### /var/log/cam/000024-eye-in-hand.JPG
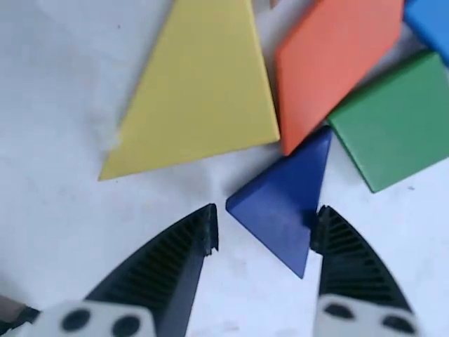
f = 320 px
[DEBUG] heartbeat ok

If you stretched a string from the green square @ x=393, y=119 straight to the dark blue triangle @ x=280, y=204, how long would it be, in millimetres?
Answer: 54
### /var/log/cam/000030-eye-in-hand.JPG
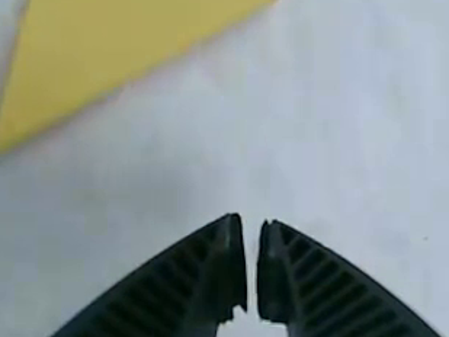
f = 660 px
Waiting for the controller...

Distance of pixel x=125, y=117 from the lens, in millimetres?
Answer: 154
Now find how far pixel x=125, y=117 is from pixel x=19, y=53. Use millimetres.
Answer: 27
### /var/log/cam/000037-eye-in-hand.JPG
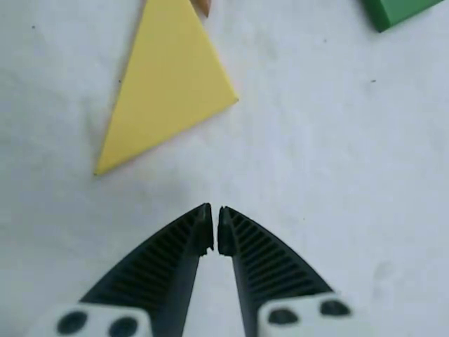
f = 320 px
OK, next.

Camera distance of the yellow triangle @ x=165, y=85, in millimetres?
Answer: 149
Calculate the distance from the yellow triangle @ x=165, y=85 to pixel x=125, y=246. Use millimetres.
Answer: 79
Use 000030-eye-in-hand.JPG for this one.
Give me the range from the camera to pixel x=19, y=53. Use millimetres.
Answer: 148
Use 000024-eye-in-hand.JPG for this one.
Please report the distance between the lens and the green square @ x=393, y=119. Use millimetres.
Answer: 119
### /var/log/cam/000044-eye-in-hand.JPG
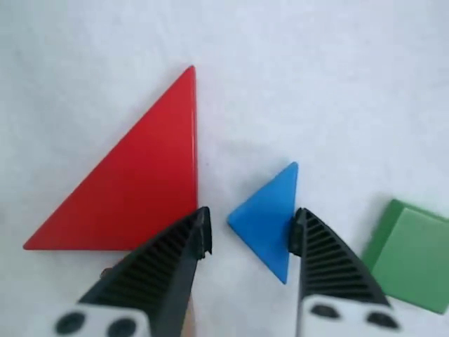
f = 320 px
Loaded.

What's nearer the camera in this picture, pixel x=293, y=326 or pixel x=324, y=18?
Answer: pixel x=324, y=18
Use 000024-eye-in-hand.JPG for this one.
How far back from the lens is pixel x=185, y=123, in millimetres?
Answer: 119
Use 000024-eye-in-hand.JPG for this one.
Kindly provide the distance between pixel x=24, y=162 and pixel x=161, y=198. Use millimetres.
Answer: 60
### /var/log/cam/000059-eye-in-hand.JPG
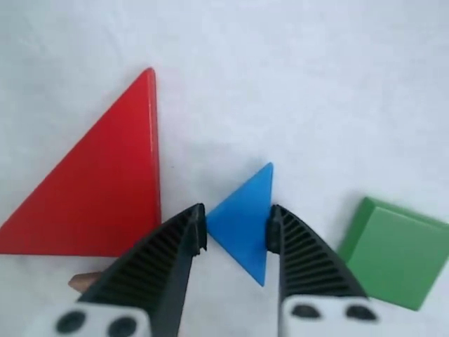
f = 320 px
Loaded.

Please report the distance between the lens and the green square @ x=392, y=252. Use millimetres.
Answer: 118
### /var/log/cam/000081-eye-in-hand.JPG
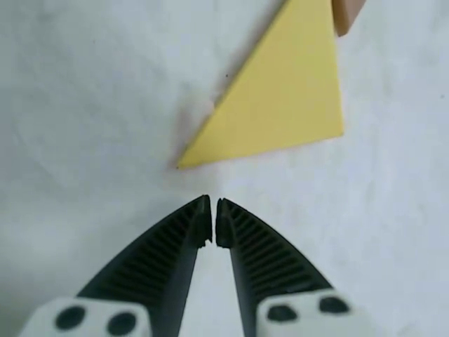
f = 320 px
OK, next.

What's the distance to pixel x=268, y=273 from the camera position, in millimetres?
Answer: 93
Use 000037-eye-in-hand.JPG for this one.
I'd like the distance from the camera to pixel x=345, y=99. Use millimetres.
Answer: 163
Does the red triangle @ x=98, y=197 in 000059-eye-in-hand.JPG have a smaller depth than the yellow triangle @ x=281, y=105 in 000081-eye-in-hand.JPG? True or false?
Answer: true
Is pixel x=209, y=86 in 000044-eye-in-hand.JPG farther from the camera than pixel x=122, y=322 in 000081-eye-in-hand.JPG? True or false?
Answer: true
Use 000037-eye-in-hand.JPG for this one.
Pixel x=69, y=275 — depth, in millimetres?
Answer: 150
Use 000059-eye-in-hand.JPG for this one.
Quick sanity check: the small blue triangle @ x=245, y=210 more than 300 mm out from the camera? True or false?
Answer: false
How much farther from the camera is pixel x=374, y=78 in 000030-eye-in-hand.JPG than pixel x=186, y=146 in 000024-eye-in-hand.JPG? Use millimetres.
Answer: 33
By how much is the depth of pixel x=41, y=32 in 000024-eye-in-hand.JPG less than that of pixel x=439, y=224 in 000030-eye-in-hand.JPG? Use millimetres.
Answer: 53
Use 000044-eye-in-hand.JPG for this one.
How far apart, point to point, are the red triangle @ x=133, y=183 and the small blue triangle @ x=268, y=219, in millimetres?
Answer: 56
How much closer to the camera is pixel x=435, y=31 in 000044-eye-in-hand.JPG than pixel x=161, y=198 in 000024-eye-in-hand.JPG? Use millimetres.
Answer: 32
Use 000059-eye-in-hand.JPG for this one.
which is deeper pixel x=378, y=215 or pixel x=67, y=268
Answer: pixel x=67, y=268
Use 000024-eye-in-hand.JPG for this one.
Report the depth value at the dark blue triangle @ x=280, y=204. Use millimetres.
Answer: 135
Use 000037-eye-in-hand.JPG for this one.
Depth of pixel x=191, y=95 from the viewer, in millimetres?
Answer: 150
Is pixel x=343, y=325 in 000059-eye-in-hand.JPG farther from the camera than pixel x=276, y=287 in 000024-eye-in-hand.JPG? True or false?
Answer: false
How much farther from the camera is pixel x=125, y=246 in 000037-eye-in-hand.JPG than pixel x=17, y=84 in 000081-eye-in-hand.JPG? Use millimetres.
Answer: 22
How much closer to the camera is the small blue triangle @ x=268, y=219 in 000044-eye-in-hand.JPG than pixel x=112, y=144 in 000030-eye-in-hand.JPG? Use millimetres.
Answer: 29
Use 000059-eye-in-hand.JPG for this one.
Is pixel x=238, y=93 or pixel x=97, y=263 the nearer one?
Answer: pixel x=238, y=93
